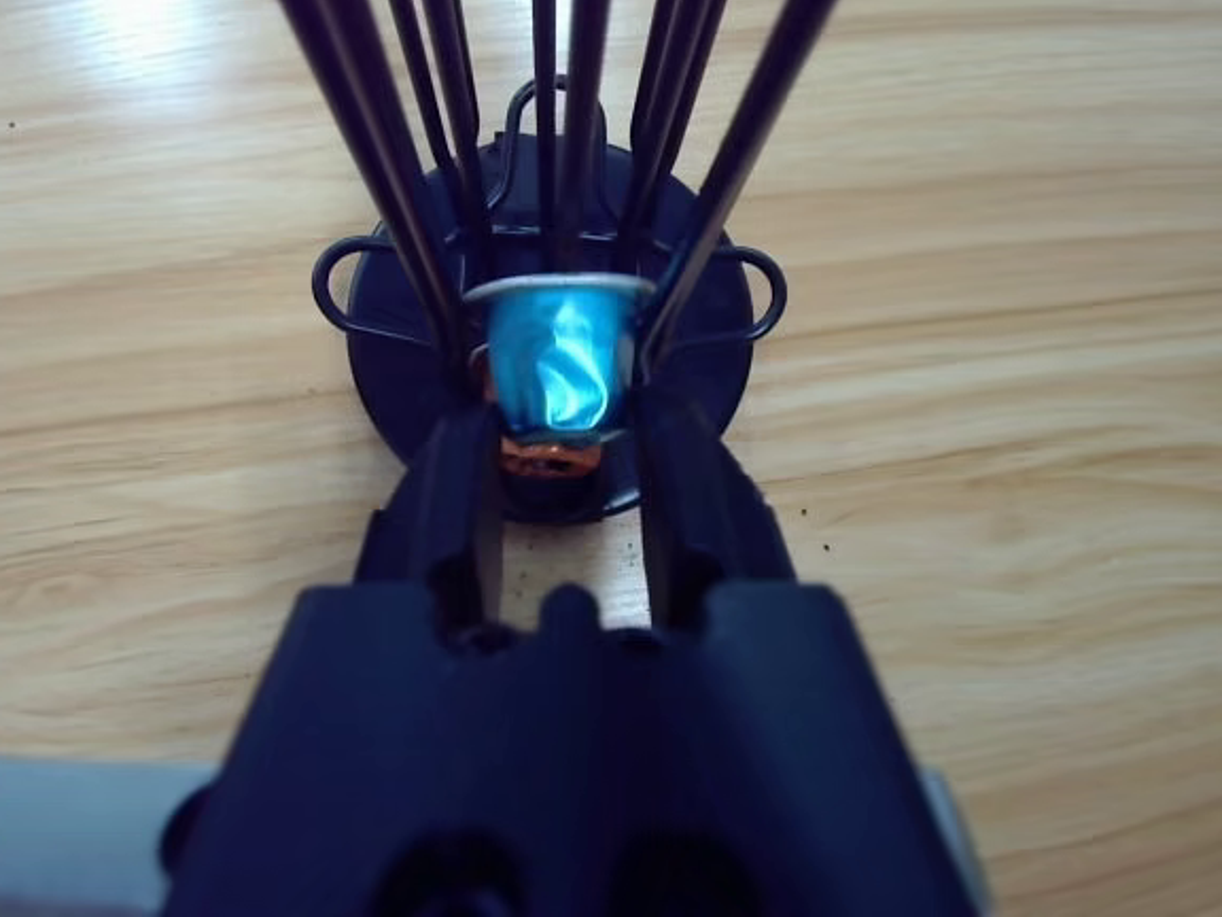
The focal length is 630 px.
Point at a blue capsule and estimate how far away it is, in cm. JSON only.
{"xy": [554, 355], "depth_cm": 10.2}
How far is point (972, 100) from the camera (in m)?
0.199
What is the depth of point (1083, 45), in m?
0.204
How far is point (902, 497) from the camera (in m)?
0.174
